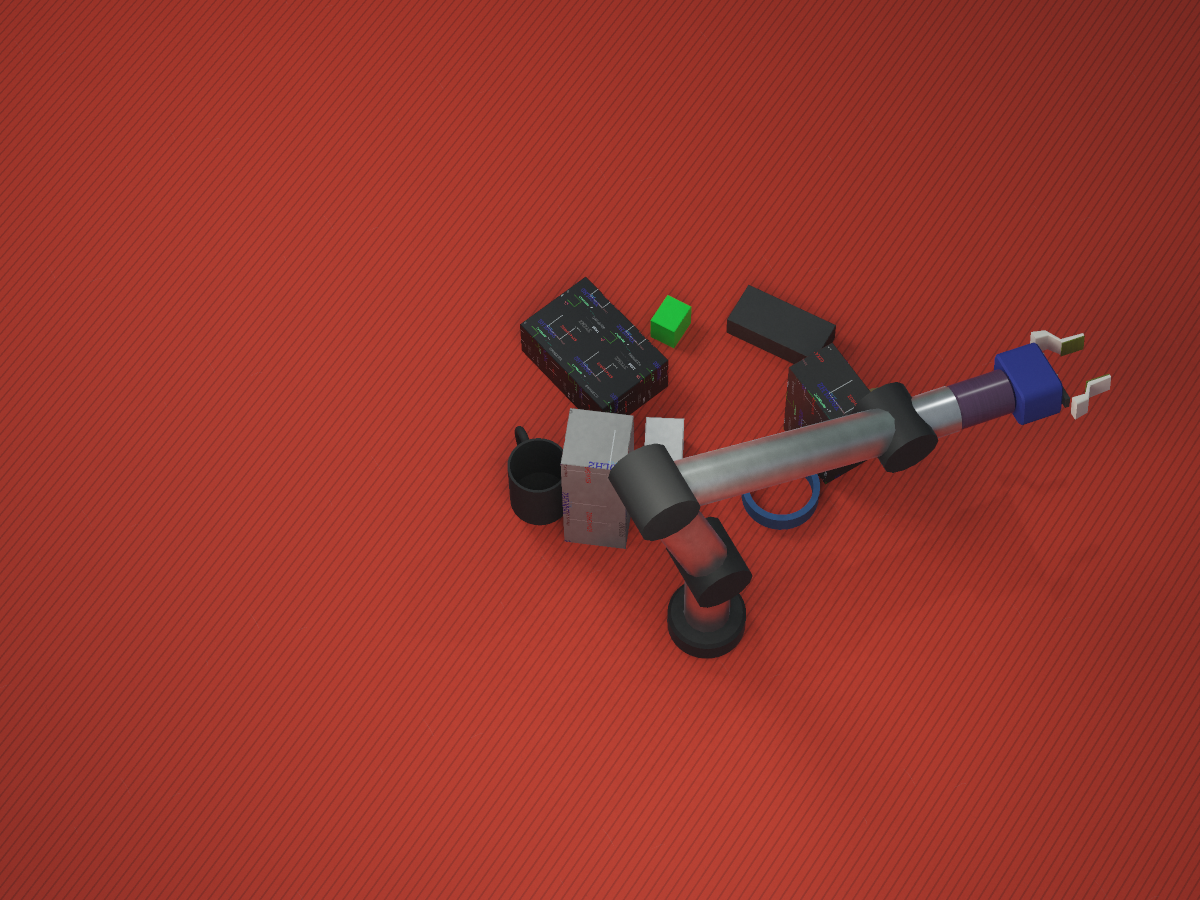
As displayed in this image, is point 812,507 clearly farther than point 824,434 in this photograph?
Yes

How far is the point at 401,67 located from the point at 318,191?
211 millimetres

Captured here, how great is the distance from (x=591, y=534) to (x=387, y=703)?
1.010 ft

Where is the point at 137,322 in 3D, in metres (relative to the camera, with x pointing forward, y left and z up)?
(3.662, 0.564, 0.156)

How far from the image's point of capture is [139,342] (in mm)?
3649

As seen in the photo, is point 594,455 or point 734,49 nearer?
point 594,455

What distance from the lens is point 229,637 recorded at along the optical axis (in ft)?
11.364

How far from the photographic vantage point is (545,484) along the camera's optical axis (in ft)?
11.639

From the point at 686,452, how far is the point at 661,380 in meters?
0.092

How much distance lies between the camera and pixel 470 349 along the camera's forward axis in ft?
11.940

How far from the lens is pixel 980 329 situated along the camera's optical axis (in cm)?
364.4

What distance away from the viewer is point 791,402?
3.505 metres

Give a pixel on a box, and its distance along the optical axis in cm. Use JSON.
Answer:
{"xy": [778, 326], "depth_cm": 361.1}

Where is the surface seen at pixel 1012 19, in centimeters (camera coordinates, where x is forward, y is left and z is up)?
(385.9, -53.0, 55.3)

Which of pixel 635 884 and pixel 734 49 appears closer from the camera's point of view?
pixel 635 884

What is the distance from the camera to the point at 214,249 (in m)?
3.710

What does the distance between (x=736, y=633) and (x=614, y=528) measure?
188 mm

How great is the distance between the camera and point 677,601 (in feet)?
11.286
